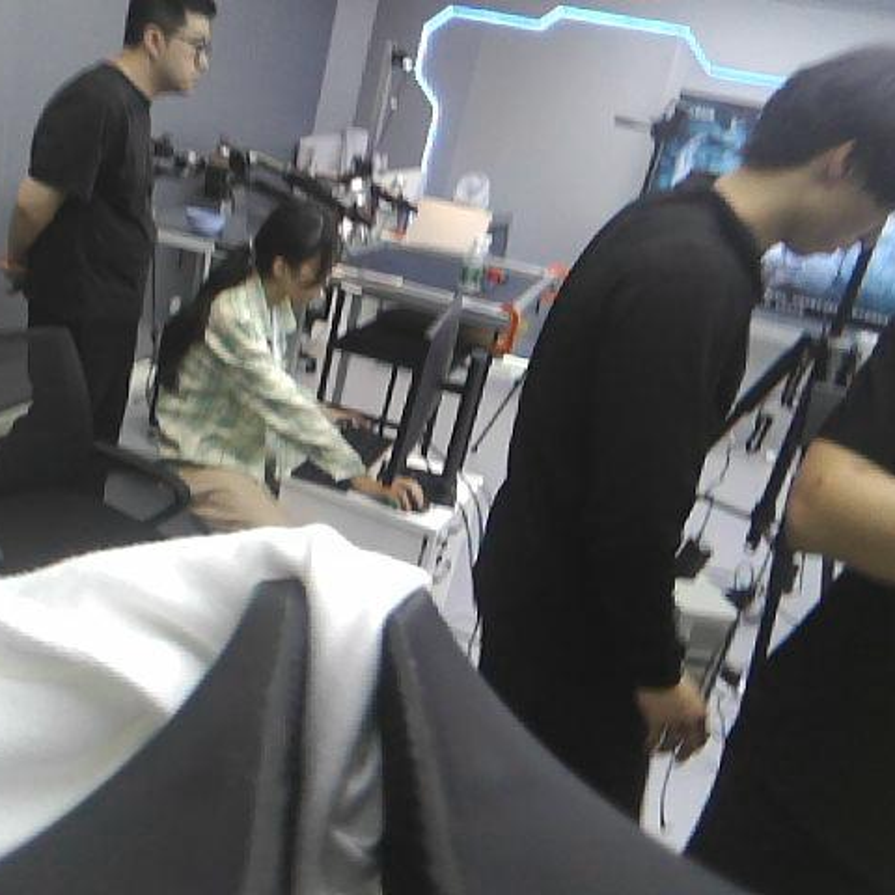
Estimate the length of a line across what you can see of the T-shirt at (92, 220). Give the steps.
True size ≈ 54.6 cm
Opposite edges: (89, 318), (97, 65)
Apparent size = √((97 − 89)² + (318 − 65)²) = 253 px
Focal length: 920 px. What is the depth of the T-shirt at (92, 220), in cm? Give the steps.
Distance = focal length × true size / apparent size = 920 × 54.6 / 253 = 198.5 cm
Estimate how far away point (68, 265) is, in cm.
206.1
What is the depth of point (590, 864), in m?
0.063
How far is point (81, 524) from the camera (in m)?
2.029
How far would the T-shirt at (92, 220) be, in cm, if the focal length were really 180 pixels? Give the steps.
Distance = focal length × true size / apparent size = 180 × 54.6 / 253 = 38.8 cm
